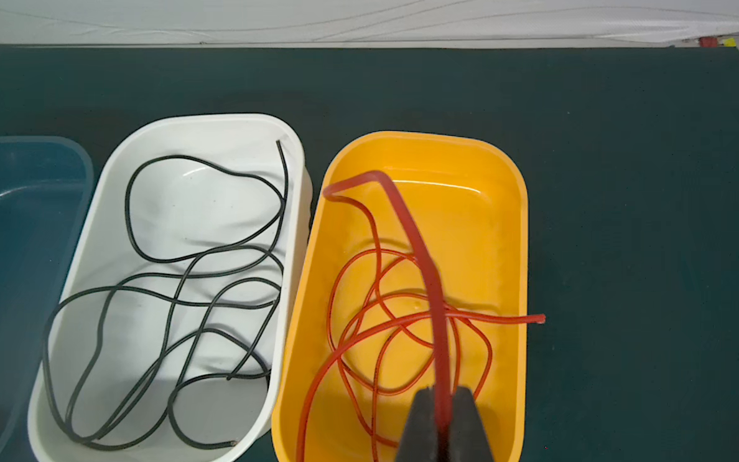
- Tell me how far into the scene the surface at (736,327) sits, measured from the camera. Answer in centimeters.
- 31.5 cm.
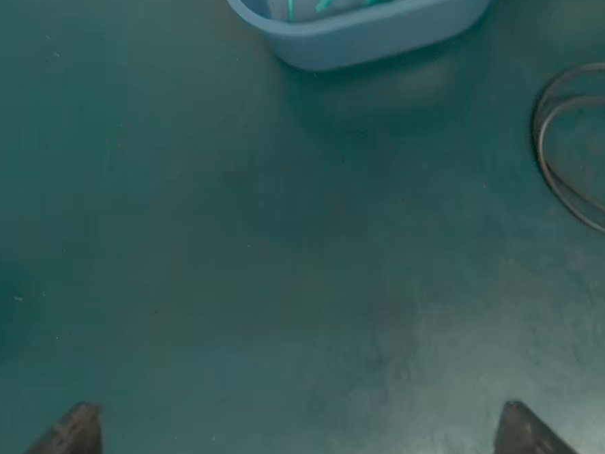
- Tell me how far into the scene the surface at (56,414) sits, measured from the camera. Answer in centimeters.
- 28.1 cm.
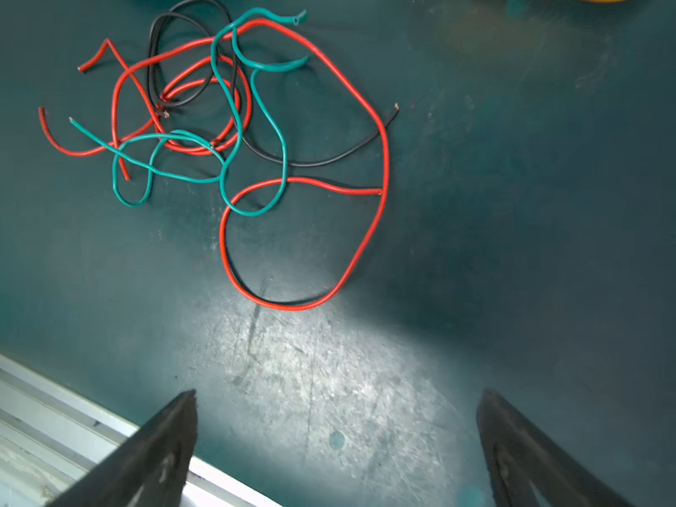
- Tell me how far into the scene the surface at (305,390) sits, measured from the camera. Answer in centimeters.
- 19.6 cm.
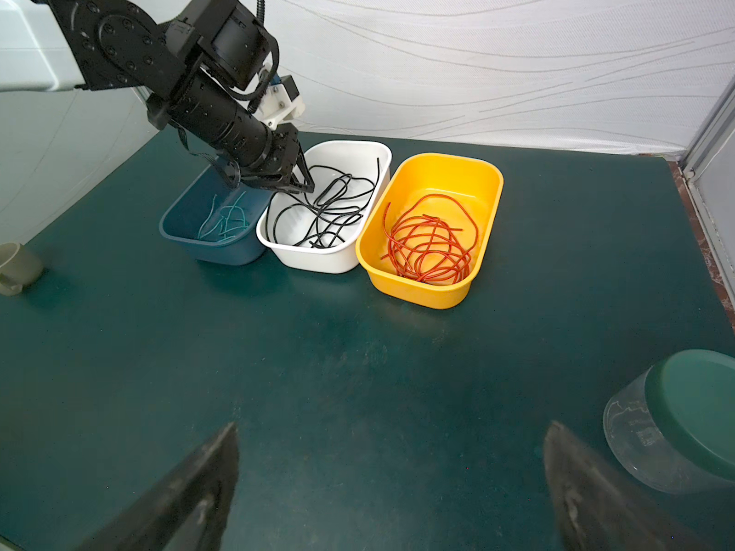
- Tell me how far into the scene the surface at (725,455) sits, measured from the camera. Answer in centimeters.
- 18.6 cm.
